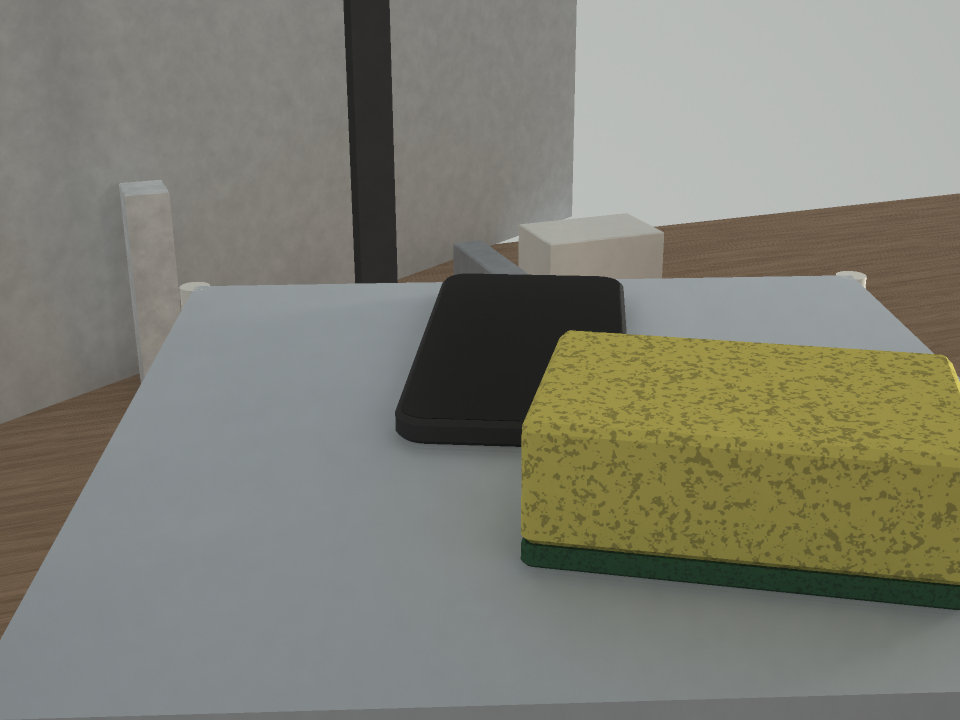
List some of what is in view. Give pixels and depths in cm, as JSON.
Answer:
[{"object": "sponge", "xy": [746, 467], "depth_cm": 28.7}]

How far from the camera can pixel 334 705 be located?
258 millimetres

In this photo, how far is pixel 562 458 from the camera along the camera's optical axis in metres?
0.29

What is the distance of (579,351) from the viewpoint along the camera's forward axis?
33.9cm

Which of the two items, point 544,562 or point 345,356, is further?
point 345,356

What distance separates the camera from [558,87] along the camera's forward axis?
5.89m

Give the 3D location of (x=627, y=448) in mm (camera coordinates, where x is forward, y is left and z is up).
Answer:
(291, -34, -20)

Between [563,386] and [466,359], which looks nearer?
[563,386]

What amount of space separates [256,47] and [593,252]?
1565mm

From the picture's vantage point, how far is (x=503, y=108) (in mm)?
5593

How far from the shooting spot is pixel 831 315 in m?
0.48

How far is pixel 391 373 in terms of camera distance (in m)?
0.43

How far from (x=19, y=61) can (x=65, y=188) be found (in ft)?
1.34

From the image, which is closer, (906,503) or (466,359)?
(906,503)

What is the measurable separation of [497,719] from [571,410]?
77 millimetres

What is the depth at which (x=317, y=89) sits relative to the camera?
4.67 meters

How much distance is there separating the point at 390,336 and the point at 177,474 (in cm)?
12.4

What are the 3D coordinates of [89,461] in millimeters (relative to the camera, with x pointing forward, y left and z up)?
(3661, 1131, -294)
